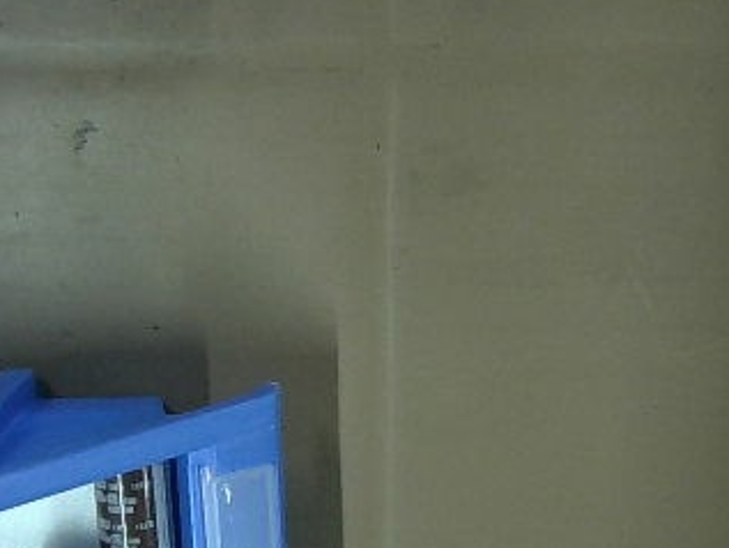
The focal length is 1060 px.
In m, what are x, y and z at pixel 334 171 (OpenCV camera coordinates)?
(-0.012, -0.041, 0.428)

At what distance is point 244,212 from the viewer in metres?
0.430

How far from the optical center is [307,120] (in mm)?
424

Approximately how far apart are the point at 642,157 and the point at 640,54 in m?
0.040

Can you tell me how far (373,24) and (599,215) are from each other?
0.118 metres

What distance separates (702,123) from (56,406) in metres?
0.284

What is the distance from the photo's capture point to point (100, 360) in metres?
0.441

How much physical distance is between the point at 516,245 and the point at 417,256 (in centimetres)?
4.1

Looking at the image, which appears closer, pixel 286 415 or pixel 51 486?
pixel 51 486

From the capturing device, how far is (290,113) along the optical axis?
0.423 m

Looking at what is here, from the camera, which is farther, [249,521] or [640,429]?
[640,429]

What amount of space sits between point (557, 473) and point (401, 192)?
140 millimetres

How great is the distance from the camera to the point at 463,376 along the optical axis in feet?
1.461

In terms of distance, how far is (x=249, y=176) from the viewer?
0.427 m

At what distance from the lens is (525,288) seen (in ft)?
1.439

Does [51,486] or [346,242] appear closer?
[51,486]

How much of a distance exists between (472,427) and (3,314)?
0.200 m

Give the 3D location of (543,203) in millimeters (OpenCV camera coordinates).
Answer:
(72, -28, 432)

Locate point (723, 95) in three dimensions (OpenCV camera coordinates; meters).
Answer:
(0.142, -0.070, 0.425)

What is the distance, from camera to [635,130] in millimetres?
427

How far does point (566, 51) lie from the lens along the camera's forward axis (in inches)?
16.54
